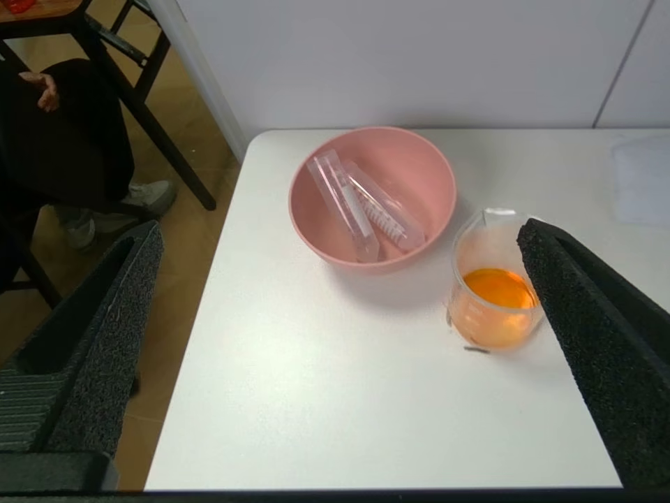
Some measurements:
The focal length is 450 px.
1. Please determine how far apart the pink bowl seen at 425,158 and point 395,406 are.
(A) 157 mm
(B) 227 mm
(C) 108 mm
(B) 227 mm
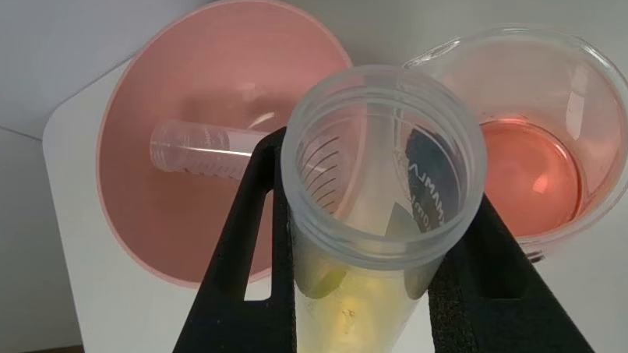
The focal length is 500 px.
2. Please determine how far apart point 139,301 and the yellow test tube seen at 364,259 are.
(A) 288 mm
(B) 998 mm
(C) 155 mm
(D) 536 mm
(A) 288 mm
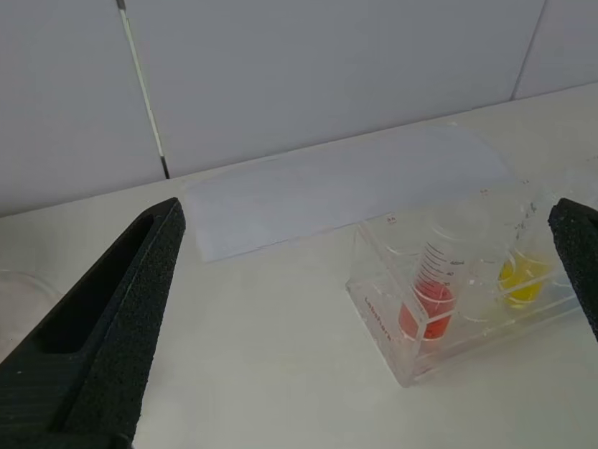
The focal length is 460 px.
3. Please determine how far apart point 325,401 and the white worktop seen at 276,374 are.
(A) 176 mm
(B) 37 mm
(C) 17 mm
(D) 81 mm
(B) 37 mm
